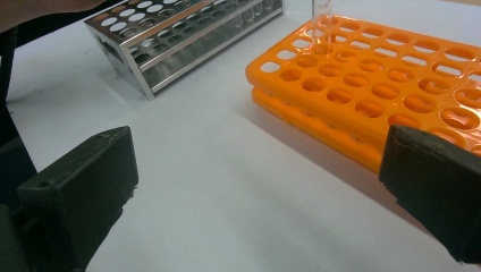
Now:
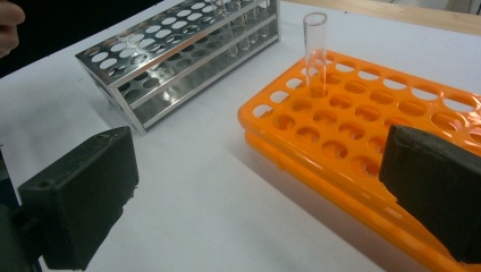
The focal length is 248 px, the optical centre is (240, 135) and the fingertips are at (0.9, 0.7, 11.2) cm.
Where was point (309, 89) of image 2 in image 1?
[314, 47]
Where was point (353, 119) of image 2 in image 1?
[357, 71]
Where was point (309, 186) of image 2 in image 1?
[313, 136]
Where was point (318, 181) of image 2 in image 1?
[321, 129]
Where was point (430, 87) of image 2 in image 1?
[431, 42]
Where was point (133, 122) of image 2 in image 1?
[142, 86]
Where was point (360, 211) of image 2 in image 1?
[363, 153]
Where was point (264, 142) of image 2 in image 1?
[271, 96]
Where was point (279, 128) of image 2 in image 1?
[286, 80]
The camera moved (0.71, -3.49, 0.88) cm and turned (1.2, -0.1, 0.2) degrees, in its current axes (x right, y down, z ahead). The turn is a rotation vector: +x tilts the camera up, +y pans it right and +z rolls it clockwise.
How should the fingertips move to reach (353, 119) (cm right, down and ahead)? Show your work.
Same point in image 1: (357, 71)
Lens distortion: small
With the camera's turn undone = (357, 71) rotated by (-1.2, 0.1, -0.2) degrees = (357, 76)
Shift in y = 76 - 119 = -43 px
Pixels from centre = 76 - 135 = -59 px
Depth = (focal length * move down - pixels from centre * move ahead) / shift = (248 * (-3.49) - (-59) * 0.88) / (-43) = (-865.52 - (-51.92)) / (-43) = -813.6 / (-43) = 18.9 cm
Right of the camera = (x - centre x) * depth / focal length = (353 - 240) * 18.9 / 248 = 8.6 cm
Down from the camera = (y - centre y) * depth / focal length = (119 - 135) * 18.9 / 248 = -1.2 cm
Offset = (right, down, depth) - fingertips = (8.6, -1.2, 18.9) - (0.9, 0.7, 11.2) = (7.7, -1.9, 7.7) cm
Between the fingers? no
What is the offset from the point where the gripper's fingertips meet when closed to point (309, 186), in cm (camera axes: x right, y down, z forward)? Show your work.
Same point in image 1: (313, 136)
Lens distortion: small
With the camera's turn undone = (313, 136) rotated by (-1.2, 0.1, -0.2) degrees = (314, 141)
Shift in y = 141 - 186 = -45 px
Pixels from centre = 141 - 135 = 6 px
Depth = (focal length * move down - pixels from centre * move ahead) / shift = (248 * (-3.49) - 6 * 0.88) / (-45) = (-865.52 - 5.28) / (-45) = -870.8 / (-45) = 19.4 cm
Right of the camera = (x - centre x) * depth / focal length = (309 - 240) * 19.4 / 248 = 5.4 cm
Down from the camera = (y - centre y) * depth / focal length = (186 - 135) * 19.4 / 248 = 4.0 cm
Offset = (right, down, depth) - fingertips = (5.4, 4.0, 19.4) - (0.9, 0.7, 11.2) = (4.5, 3.3, 8.2) cm
Between the fingers? no
